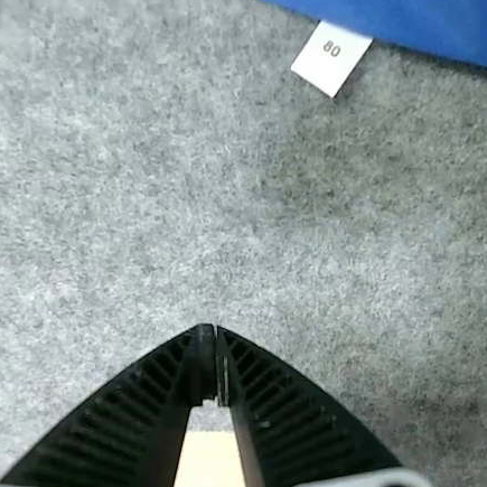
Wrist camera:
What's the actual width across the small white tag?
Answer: 14 millimeters
